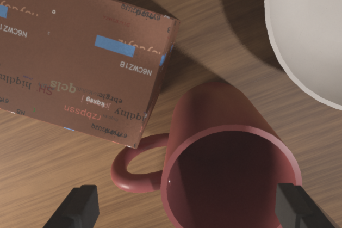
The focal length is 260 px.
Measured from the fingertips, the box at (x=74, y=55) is 7.9 cm away.
